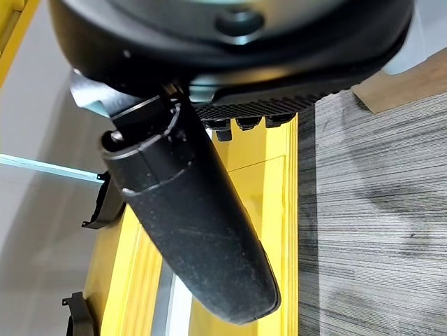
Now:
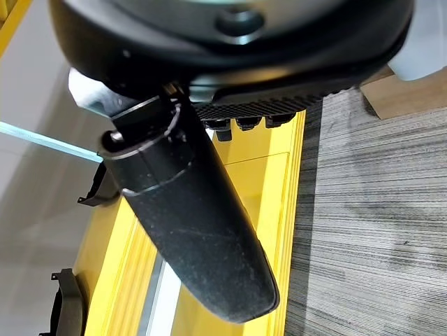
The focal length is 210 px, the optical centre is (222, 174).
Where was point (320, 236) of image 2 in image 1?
[326, 236]
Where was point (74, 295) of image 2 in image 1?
[85, 319]
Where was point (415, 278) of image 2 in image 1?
[425, 271]
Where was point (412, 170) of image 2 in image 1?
[410, 161]
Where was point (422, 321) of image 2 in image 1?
[437, 314]
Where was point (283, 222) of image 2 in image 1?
[287, 225]
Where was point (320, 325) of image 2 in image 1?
[335, 326]
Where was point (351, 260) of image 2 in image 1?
[359, 258]
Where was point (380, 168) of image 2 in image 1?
[378, 162]
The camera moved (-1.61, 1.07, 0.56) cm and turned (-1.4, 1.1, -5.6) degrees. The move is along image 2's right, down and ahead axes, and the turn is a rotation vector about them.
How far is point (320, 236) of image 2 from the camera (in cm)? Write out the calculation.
In image 1: (326, 236)
Lens distortion: small
With the camera's turn undone = (326, 236) rotated by (1.4, -1.1, 5.6) degrees = (314, 239)
Shift in x = 314 - 320 = -6 px, too small to triangulate
Estimated depth: about 66.3 cm
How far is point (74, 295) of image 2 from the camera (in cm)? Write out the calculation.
In image 1: (85, 319)
Lens distortion: small
With the camera's turn undone = (85, 319) rotated by (1.4, -1.1, 5.6) degrees = (68, 299)
Shift in x = 68 - 74 = -6 px, too small to triangulate
Estimated depth: about 39.2 cm
